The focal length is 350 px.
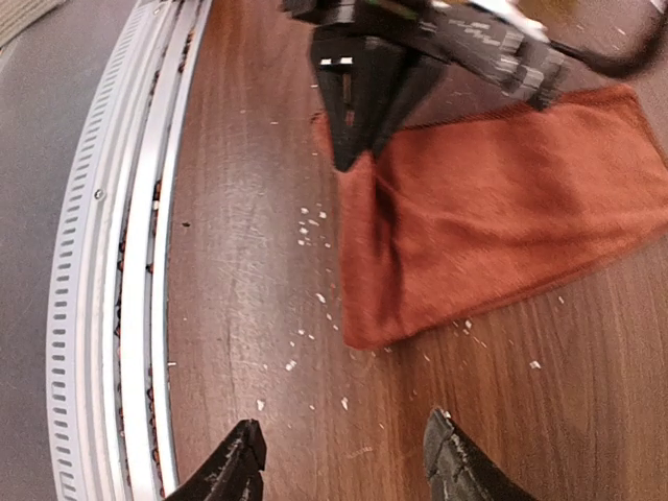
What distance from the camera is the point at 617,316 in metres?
0.20

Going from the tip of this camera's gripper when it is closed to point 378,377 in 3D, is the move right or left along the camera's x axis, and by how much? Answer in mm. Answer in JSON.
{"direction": "right", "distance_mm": 22}

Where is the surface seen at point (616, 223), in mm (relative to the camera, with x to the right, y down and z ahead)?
(218, -19, 219)

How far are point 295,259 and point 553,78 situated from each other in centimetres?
18.2

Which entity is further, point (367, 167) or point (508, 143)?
point (508, 143)

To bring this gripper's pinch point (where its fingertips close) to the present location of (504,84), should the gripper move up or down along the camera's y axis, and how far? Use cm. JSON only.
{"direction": "up", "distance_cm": 11.2}

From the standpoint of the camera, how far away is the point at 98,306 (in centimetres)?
23.0

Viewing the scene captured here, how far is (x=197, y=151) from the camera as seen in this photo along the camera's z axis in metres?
0.27

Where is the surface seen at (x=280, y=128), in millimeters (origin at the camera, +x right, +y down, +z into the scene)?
(-47, -95, 269)

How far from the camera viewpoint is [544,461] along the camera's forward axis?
0.580ft

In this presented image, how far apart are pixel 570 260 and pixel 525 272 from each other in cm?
4.1

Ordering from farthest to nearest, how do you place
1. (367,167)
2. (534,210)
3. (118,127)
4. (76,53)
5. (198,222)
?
1. (76,53)
2. (118,127)
3. (198,222)
4. (534,210)
5. (367,167)

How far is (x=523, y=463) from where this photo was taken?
17.9 centimetres

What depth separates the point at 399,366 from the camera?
207 mm

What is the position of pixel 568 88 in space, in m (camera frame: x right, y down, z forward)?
(0.221, -0.155, 0.268)

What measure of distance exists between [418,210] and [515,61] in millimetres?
129

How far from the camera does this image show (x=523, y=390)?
0.638 ft

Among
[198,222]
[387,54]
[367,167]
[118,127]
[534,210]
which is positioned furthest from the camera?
[118,127]

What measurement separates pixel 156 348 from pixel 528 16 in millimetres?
493

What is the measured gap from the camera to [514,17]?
9.5 centimetres

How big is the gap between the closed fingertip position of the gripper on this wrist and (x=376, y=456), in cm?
12.3

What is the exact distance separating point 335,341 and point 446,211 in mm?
109

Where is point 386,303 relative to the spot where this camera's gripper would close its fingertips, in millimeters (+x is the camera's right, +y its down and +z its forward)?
(25, -23, 108)

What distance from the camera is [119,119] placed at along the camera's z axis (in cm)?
29.1

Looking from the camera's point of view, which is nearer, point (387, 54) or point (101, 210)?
point (387, 54)

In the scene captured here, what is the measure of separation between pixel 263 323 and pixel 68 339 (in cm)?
17.3

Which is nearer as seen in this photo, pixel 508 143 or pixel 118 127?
pixel 508 143
